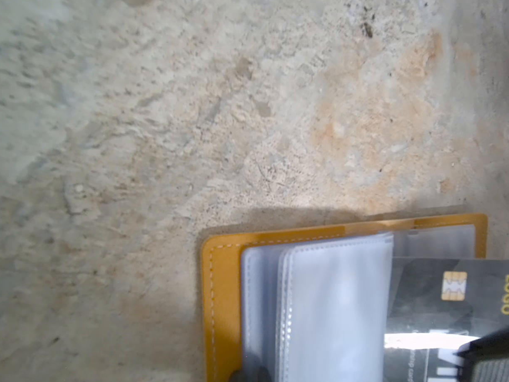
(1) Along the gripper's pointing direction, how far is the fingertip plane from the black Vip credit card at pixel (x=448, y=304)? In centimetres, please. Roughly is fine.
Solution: Roughly 3 centimetres.
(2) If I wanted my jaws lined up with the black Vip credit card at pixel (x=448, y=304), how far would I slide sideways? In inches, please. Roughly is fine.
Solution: 3 inches right.
